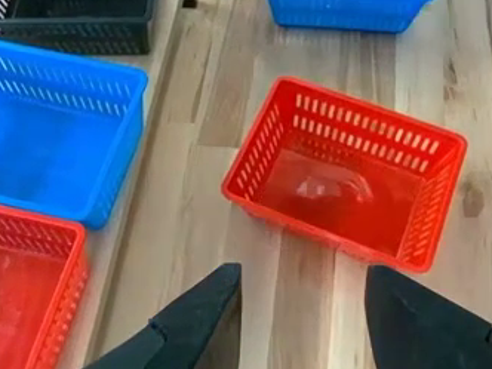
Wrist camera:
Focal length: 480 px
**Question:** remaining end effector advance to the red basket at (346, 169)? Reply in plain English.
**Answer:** Around 29.7 cm forward.

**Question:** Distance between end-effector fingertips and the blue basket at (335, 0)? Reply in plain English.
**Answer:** 37.5 cm from the fingertips.

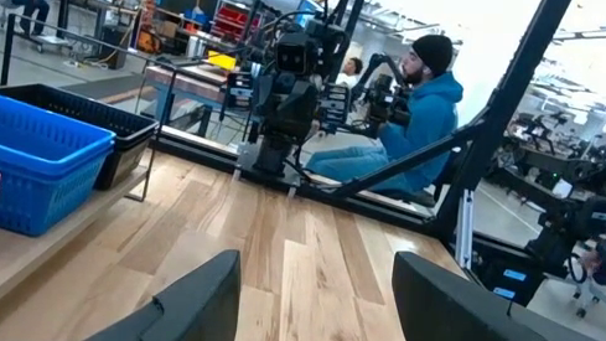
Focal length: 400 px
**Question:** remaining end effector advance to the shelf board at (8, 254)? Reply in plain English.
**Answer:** Around 16.0 cm forward.

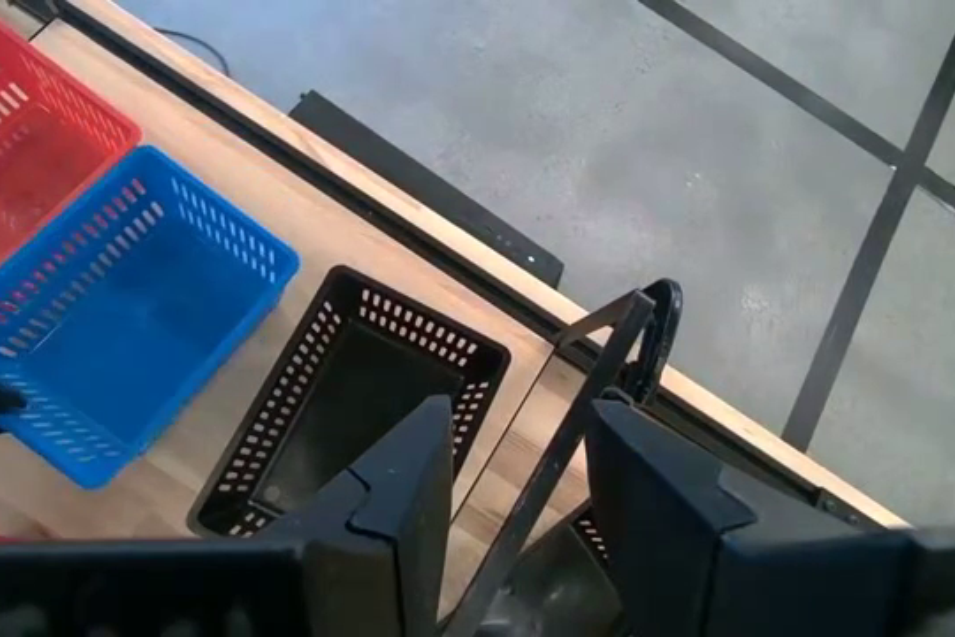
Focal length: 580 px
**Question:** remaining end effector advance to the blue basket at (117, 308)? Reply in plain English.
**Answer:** Around 24.4 cm forward.

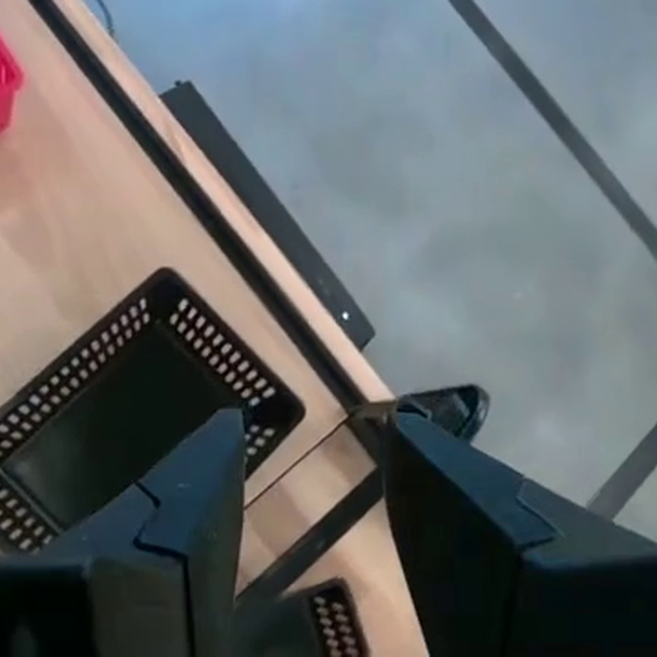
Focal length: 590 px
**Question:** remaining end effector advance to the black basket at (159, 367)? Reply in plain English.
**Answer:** Around 24.2 cm forward.

